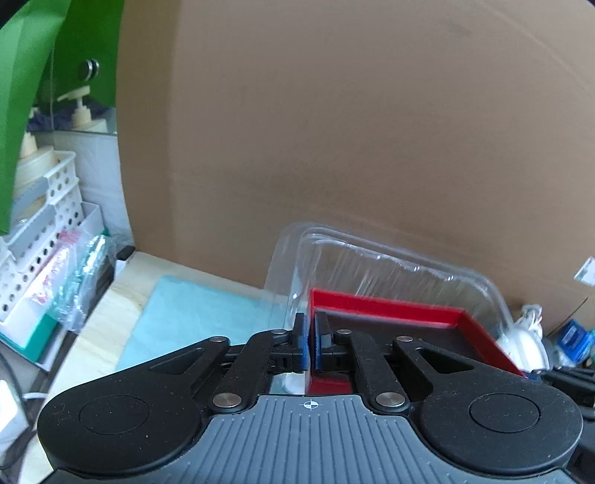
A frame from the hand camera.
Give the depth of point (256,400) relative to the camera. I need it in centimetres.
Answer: 6.1 centimetres
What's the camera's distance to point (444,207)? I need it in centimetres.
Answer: 21.9 centimetres
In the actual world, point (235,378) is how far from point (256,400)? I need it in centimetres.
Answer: 1.0 centimetres
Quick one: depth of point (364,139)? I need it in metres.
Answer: 0.195 metres
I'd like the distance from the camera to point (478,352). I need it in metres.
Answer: 0.166 metres
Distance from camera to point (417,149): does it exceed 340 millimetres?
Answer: no
